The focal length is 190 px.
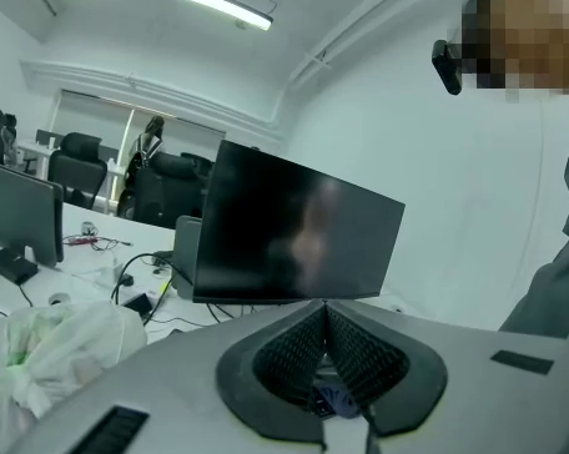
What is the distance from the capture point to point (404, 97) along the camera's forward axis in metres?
1.014

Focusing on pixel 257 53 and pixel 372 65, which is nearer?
pixel 372 65

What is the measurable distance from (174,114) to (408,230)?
369.9 cm

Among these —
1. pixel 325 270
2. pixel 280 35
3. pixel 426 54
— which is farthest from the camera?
pixel 280 35

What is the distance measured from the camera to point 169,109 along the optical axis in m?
2.634

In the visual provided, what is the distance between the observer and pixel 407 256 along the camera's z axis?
0.906 metres

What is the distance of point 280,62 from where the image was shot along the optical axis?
2.358 m

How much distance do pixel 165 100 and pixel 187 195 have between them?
237.3 cm

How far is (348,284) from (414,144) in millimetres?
1003

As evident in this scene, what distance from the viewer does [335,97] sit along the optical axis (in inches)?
76.54

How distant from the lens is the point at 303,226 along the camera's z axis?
1.489 ft

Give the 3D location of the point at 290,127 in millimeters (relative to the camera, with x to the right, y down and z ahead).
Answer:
(57, -1741, 3053)

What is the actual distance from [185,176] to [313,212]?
133.4cm

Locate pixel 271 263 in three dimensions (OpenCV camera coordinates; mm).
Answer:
(-32, 88, 454)

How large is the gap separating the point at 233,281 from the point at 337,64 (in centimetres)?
290.9

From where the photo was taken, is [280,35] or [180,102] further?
[180,102]

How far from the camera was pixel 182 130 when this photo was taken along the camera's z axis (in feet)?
9.603

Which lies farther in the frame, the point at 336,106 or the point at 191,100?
the point at 191,100

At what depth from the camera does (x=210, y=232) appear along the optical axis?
38.9 cm

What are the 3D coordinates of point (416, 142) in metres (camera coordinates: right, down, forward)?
(0.812, -0.525, 0.924)

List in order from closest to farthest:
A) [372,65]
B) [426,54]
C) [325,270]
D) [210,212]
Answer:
1. [210,212]
2. [325,270]
3. [426,54]
4. [372,65]

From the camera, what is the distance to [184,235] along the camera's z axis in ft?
1.570

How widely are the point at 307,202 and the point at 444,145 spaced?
95.2 centimetres
